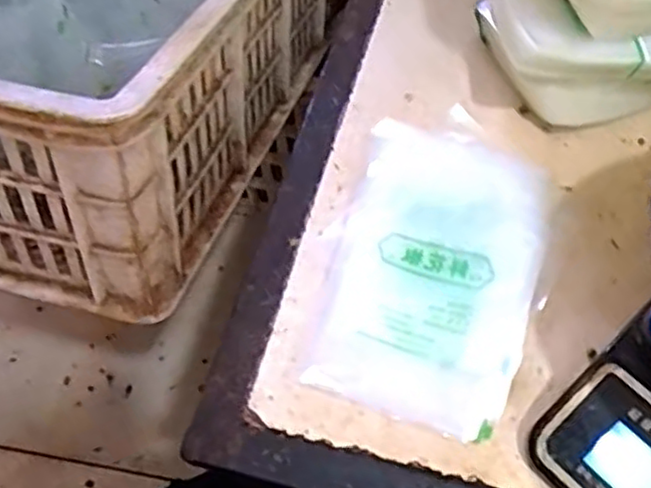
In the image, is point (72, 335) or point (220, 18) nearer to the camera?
point (220, 18)

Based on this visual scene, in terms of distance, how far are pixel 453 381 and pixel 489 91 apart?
20.0cm

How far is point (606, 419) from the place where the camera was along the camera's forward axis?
34.0 cm

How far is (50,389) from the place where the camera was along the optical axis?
83.2cm

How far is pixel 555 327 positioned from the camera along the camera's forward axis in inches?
15.13

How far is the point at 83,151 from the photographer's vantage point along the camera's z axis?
14.08 inches

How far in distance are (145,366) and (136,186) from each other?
50.3 centimetres

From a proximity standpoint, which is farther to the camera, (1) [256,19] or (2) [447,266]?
(1) [256,19]

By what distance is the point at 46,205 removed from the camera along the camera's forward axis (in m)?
0.41

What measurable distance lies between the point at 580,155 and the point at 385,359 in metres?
0.18

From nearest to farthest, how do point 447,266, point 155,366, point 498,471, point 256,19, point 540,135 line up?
1. point 498,471
2. point 447,266
3. point 540,135
4. point 256,19
5. point 155,366

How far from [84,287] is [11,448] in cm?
46.2

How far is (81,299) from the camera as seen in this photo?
44.5 cm

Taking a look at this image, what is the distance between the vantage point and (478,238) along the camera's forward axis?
0.40 meters

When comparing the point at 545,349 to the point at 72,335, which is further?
the point at 72,335

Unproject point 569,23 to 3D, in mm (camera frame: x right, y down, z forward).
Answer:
(142, -128, 411)

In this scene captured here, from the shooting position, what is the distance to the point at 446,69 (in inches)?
18.77

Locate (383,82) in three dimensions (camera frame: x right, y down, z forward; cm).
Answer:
(3.9, -10.8, 47.5)

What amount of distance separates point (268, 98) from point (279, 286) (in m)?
0.23

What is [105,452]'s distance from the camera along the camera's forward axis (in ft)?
2.63

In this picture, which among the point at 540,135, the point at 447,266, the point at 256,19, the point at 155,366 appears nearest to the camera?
the point at 447,266

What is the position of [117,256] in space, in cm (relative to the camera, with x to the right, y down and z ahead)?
(-12.1, 0.7, 41.7)

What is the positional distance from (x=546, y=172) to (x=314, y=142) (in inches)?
5.68
